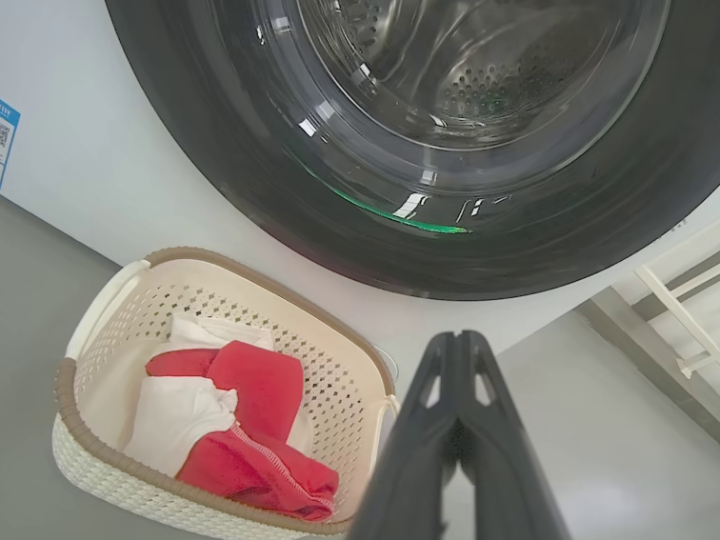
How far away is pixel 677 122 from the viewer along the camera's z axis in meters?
0.313

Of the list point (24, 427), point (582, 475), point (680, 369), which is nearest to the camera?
point (24, 427)

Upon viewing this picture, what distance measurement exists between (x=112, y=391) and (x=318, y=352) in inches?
7.80

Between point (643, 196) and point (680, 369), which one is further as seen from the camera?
point (680, 369)

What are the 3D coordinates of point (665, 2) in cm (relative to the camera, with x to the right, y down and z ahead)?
(21.0, -18.9, 28.5)

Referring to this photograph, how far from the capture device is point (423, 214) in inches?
16.75

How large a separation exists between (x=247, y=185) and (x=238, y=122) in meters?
0.055

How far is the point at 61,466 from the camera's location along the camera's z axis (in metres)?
0.385

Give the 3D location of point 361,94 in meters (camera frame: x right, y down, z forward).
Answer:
(0.002, -0.160, 0.432)

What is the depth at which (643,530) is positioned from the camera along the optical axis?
969 mm

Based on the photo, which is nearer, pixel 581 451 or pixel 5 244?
pixel 5 244

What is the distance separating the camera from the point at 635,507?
101.5 centimetres

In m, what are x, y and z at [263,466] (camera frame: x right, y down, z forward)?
(-0.072, 0.151, 0.377)

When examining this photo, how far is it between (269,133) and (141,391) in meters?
0.264

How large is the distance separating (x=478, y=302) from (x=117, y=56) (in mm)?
393

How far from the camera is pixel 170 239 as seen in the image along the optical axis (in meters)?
0.527

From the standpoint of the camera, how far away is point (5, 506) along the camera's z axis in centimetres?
40.5

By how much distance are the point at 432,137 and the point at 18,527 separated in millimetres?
461

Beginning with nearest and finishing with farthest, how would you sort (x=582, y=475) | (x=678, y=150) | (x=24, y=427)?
(x=678, y=150) < (x=24, y=427) < (x=582, y=475)

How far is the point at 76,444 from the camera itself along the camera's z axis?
336 mm

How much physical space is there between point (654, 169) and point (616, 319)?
4.613ft

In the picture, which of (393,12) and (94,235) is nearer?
(393,12)

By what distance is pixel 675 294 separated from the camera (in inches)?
58.22
